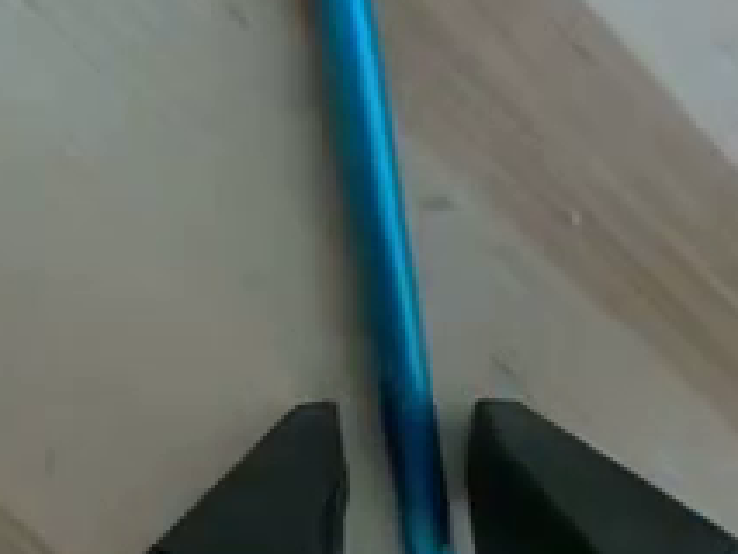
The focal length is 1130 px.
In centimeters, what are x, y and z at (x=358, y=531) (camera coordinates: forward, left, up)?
(11.1, 0.1, -2.5)

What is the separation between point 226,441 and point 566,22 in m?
0.051

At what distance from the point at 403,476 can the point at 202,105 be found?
1.58 inches

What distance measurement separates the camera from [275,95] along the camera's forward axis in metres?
0.104

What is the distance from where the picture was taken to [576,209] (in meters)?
0.108

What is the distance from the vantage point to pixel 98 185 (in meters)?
0.103

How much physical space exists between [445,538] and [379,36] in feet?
0.160

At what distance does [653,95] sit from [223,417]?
2.00 inches

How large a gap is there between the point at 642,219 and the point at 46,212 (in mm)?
56

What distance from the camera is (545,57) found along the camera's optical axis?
0.346ft

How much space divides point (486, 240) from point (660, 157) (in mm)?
18

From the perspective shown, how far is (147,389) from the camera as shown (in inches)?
4.21

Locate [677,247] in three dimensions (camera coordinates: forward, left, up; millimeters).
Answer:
(109, -29, 3)

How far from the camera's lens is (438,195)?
0.349 ft

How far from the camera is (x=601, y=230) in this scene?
0.108 meters

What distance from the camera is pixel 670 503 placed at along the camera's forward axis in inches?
3.27

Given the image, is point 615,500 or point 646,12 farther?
point 646,12

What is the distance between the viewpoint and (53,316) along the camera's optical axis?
105mm

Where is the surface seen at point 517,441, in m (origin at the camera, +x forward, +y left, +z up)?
(0.095, -0.012, -0.014)
